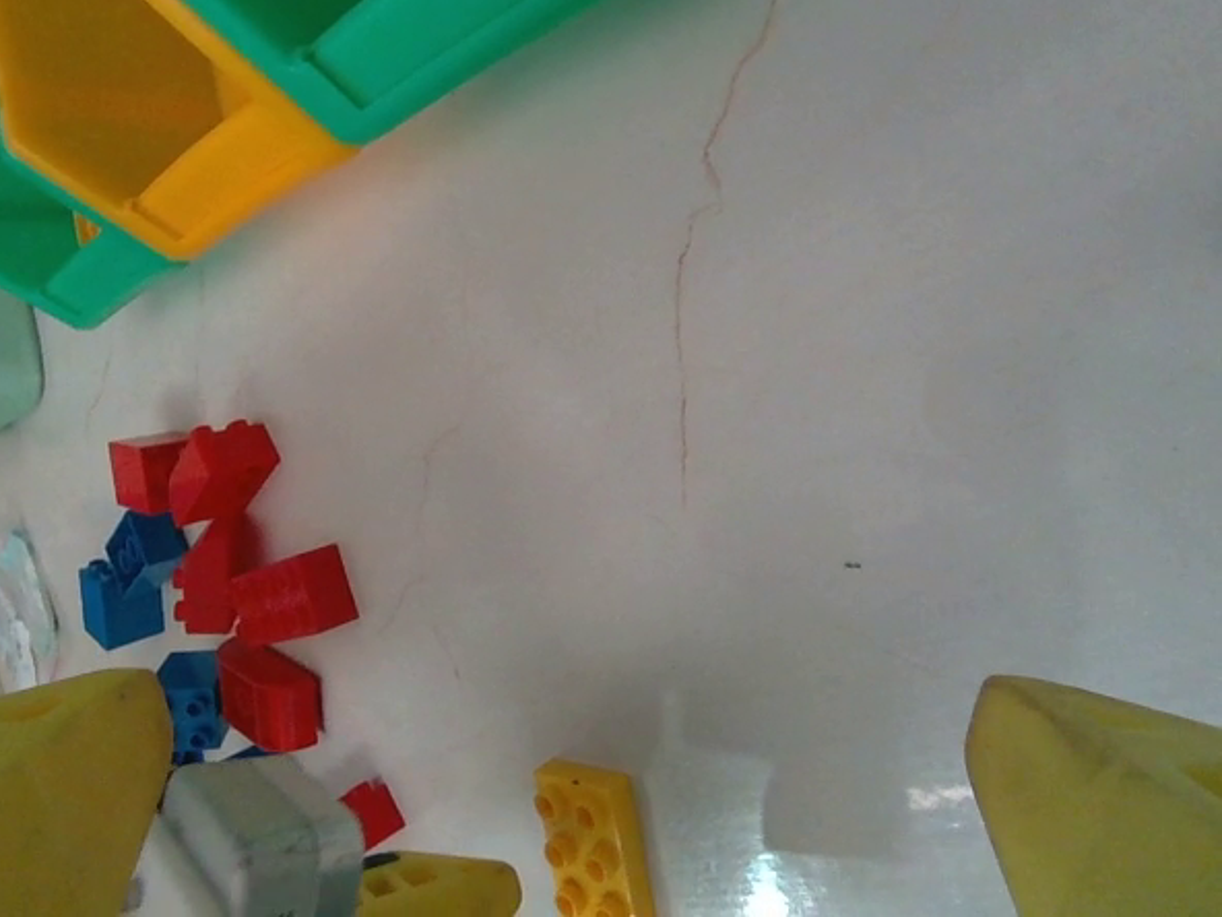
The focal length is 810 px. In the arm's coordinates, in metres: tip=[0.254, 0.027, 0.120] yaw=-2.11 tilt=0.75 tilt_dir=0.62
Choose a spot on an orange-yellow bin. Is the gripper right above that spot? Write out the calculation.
Orange-yellow bin: pixel (129, 102)
Going straight down, the gripper lands at: (894, 505)
Error right in the picture: about -0.269 m
Error up in the picture: about 0.109 m
Picture right, in the arm's axes = (cos(yaw), sin(yaw)) = (cos(-2.11), sin(-2.11)) = (-0.513, -0.858)
Picture up, in the arm's axes = (-sin(yaw), cos(yaw)) = (0.858, -0.513)
Move = error right * picture right + error up * picture up = -0.269 * (-0.513, -0.858) + 0.109 * (0.858, -0.513) = (0.232, 0.175) m
Target = tip + move = (0.254, 0.027) + (0.232, 0.175) = (0.486, 0.202) m
Length of the move = sqrt(0.232^2 + 0.175^2) = 0.291 m
Lined up (within 0.02 m)? 0.291 >= 0.02, so no
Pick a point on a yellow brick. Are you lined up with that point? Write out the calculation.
Yellow brick: pixel (587, 808)
Going straight down, the gripper lands at: (894, 505)
Error right in the picture: about -0.076 m
Error up in the picture: about -0.106 m
Picture right, in the arm's axes = (cos(yaw), sin(yaw)) = (cos(-2.11), sin(-2.11)) = (-0.513, -0.858)
Picture up, in the arm's axes = (-sin(yaw), cos(yaw)) = (0.858, -0.513)
Move = error right * picture right + error up * picture up = -0.076 * (-0.513, -0.858) + (-0.106) * (0.858, -0.513) = (-0.052, 0.120) m
Target = tip + move = (0.254, 0.027) + (-0.052, 0.120) = (0.202, 0.147) m
Length of the move = sqrt((-0.052)^2 + 0.120^2) = 0.131 m
Lined up (within 0.02 m)? 0.131 >= 0.02, so no
